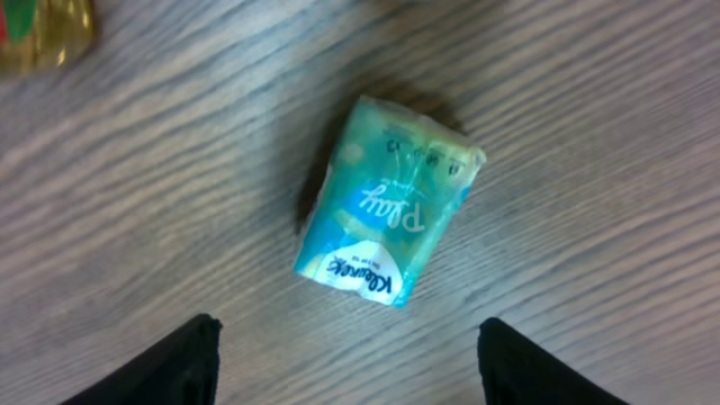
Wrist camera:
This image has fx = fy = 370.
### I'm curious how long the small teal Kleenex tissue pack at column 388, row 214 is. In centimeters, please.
~7 cm.

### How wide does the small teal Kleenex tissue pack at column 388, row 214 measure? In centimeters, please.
~5 cm.

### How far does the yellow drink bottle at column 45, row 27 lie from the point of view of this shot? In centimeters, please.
~13 cm.

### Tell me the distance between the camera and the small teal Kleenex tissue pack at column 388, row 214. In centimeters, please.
~13 cm.

